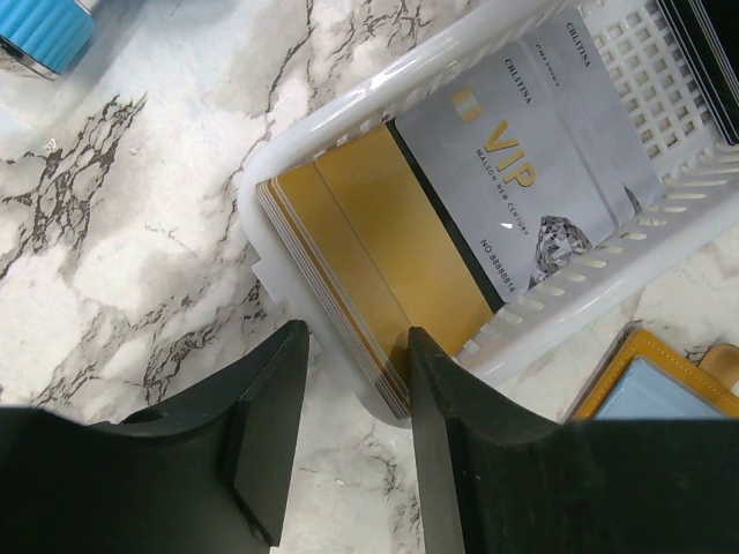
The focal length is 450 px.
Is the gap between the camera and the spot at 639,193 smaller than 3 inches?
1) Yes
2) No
2
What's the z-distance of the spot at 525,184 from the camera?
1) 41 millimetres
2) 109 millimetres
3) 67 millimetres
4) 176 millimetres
4
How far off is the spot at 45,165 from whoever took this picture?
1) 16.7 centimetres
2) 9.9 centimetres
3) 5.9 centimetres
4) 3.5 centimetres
1
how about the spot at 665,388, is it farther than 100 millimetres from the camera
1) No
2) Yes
2
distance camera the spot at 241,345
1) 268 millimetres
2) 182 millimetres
2
